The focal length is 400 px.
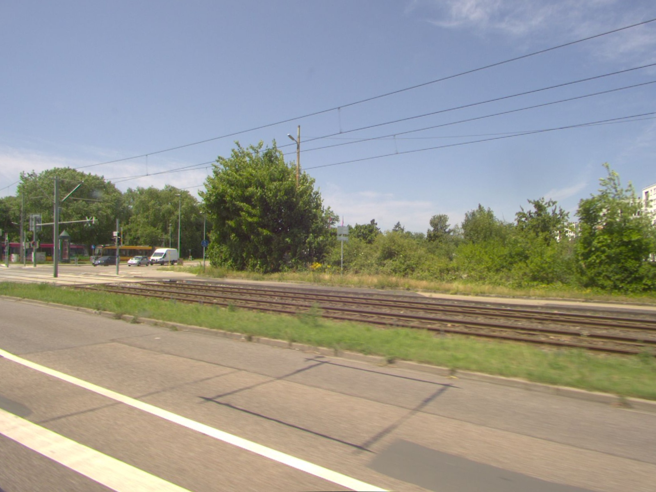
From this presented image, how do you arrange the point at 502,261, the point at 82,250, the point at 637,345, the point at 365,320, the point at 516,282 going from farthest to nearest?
the point at 82,250, the point at 502,261, the point at 516,282, the point at 365,320, the point at 637,345

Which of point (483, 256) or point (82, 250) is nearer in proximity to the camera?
point (483, 256)

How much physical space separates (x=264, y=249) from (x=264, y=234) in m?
1.28

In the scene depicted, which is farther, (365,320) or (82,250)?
(82,250)

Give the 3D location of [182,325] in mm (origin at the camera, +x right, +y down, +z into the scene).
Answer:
(-3258, 1715, 9187)

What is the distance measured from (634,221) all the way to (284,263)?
21796 millimetres

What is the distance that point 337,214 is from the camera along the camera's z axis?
31.1 m

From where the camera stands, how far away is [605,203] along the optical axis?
17709 mm

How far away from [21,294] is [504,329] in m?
16.0

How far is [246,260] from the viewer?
32.9m

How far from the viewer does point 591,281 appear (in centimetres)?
1907

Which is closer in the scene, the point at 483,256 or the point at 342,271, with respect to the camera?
the point at 483,256

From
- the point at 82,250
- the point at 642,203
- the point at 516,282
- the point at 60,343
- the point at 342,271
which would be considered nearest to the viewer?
the point at 60,343

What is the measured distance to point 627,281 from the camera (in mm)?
17277

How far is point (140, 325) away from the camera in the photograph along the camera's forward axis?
30.8 feet

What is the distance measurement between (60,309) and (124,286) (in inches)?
434

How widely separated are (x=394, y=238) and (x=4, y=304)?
19.3 meters

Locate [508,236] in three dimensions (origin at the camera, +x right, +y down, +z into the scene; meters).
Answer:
(10.39, -0.52, 22.75)

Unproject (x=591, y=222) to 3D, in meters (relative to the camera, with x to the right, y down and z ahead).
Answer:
(12.35, -1.06, 18.30)

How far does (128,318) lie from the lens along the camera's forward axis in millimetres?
10299

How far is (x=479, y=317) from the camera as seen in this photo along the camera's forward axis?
12.1m

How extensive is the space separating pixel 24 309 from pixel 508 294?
62.6ft

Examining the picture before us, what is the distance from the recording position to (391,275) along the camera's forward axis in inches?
958
